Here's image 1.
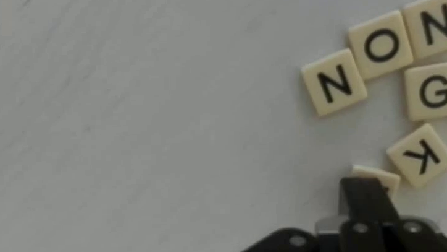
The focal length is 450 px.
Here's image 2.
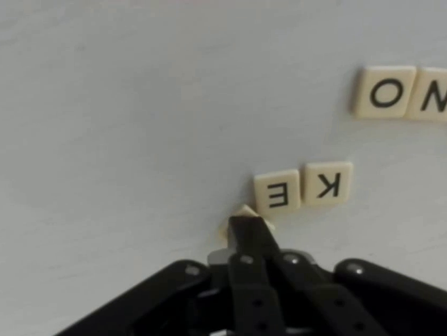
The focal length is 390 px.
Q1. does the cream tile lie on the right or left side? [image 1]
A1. Right

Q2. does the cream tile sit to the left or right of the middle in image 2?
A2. Right

